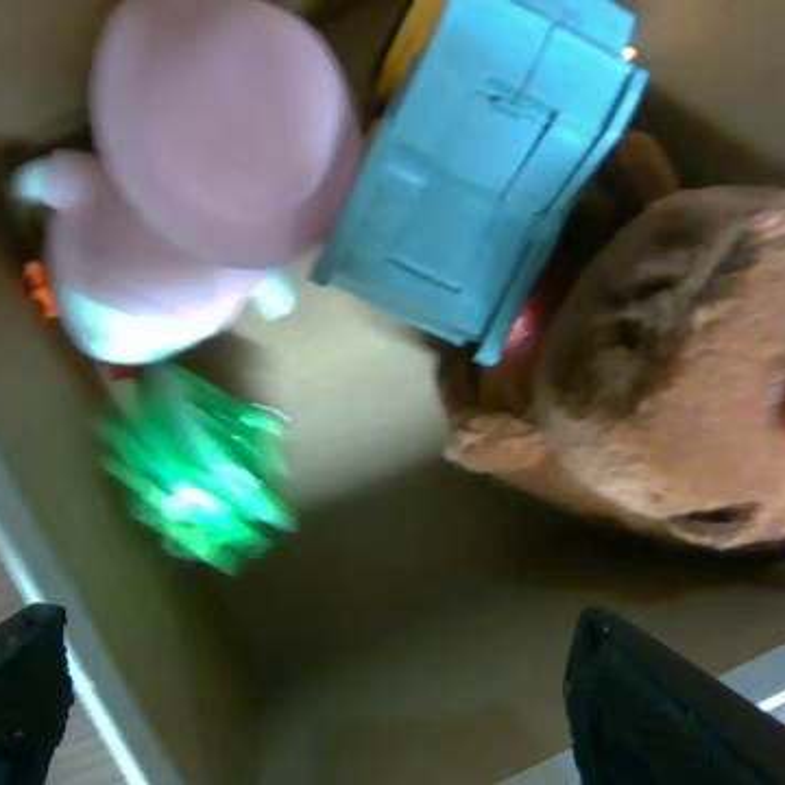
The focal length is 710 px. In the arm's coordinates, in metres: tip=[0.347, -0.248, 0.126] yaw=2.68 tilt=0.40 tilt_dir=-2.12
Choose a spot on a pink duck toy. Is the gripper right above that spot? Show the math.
Pink duck toy: pixel (210, 192)
Going straight down, the gripper lands at: (290, 474)
Offset right in the picture: about -0.017 m
Offset up in the picture: about 0.072 m
Picture right, in the arm's axes = (cos(yaw), sin(yaw)) = (cos(2.68), sin(2.68)) = (-0.895, 0.445)
Picture up, in the arm's axes = (-sin(yaw), cos(yaw)) = (-0.445, -0.895)
Move = offset right * picture right + offset up * picture up = -0.017 * (-0.895, 0.445) + 0.072 * (-0.445, -0.895) = (-0.017, -0.072) m
New position = tip + move = (0.347, -0.248) + (-0.017, -0.072) = (0.330, -0.320) m
Length of the move = sqrt((-0.017)^2 + (-0.072)^2) = 0.074 m
Lined up (within 0.02 m)? 0.074 >= 0.02, so no
